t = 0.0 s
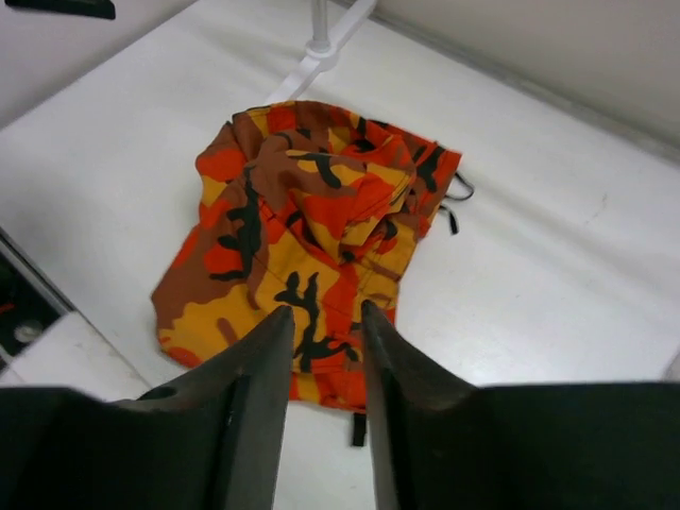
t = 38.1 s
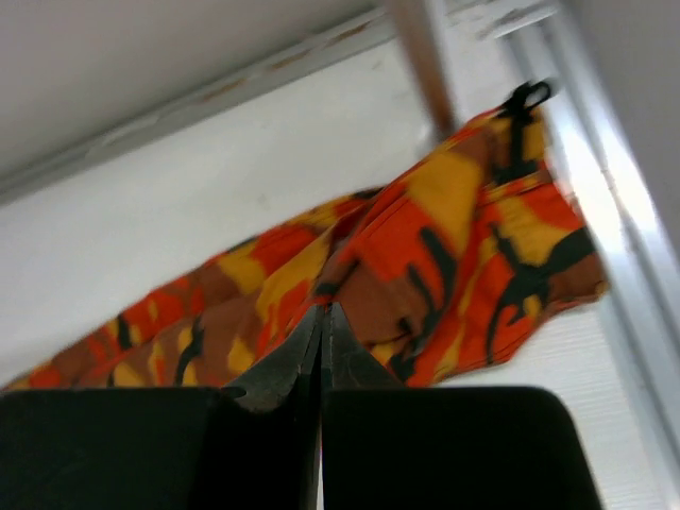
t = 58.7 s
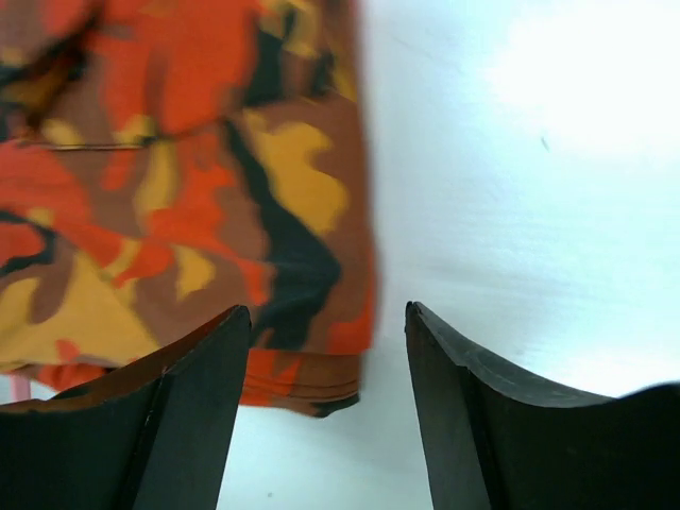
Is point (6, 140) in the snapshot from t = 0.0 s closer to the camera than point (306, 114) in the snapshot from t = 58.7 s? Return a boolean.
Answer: false
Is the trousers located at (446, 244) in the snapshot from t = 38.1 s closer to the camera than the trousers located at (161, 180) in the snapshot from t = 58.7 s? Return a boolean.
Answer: false
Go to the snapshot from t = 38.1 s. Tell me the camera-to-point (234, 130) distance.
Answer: 46cm
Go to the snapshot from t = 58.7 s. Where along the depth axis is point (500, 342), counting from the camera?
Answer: 21cm
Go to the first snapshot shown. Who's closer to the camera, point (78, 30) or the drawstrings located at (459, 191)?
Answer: the drawstrings located at (459, 191)
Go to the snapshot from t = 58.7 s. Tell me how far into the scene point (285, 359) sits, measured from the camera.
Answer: 23cm
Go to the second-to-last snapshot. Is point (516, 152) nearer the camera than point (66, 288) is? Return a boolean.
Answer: true
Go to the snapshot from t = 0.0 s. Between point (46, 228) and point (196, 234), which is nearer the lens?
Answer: point (196, 234)
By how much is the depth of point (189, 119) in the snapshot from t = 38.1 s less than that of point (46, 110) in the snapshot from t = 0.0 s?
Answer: 23cm
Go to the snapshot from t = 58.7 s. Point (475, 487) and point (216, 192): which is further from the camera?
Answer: point (216, 192)
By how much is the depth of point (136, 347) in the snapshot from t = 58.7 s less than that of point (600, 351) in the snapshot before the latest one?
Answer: 7cm
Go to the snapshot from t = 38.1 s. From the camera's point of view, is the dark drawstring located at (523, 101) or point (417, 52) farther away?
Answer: the dark drawstring located at (523, 101)
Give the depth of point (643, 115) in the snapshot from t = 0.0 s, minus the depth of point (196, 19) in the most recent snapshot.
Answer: 41cm
